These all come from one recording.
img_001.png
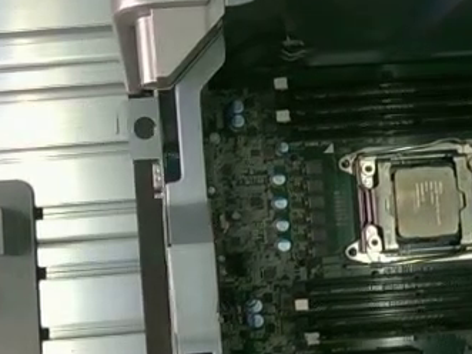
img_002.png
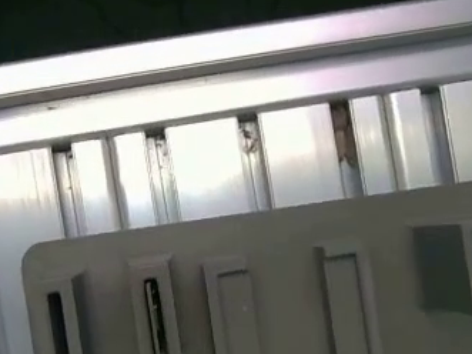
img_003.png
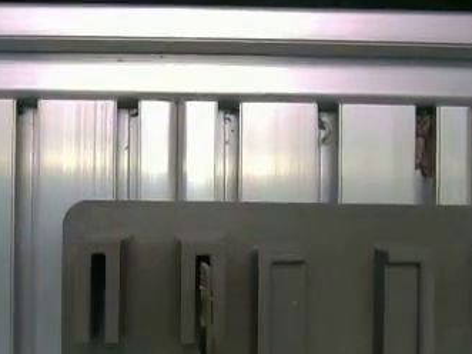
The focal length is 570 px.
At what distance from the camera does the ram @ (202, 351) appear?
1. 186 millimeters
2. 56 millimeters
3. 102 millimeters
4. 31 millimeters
1. 186 millimeters
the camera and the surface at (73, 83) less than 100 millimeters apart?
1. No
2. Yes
1. No
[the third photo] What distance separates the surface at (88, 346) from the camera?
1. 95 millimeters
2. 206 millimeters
2. 206 millimeters
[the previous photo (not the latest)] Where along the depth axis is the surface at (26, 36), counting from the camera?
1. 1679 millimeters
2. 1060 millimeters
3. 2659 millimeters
2. 1060 millimeters
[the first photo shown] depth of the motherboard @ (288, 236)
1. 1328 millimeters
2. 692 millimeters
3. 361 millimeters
3. 361 millimeters
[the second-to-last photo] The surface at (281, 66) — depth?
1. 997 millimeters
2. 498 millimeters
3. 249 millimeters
3. 249 millimeters
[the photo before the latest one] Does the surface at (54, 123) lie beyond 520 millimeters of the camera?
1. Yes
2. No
2. No
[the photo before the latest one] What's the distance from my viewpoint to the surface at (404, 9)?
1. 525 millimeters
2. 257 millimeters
2. 257 millimeters
